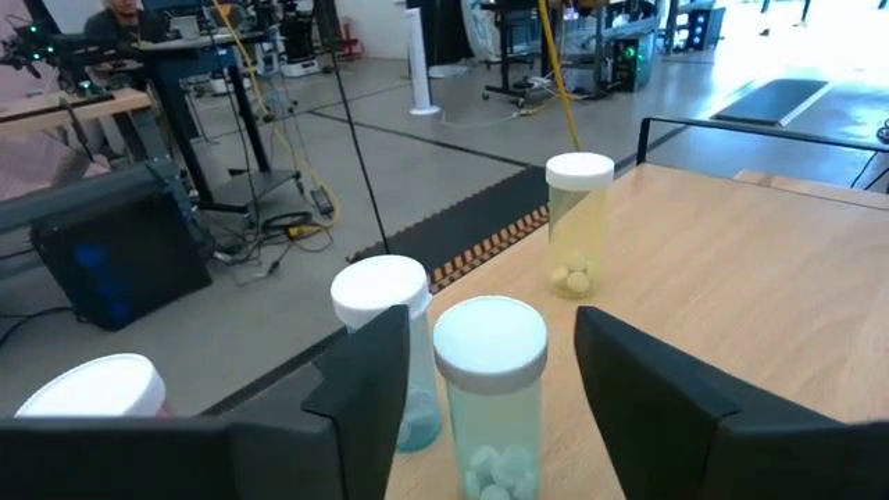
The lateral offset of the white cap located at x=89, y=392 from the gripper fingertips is 87 mm left.
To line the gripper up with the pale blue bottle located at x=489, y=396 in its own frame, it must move 6 mm down.
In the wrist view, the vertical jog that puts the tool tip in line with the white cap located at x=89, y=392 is 5 mm down.
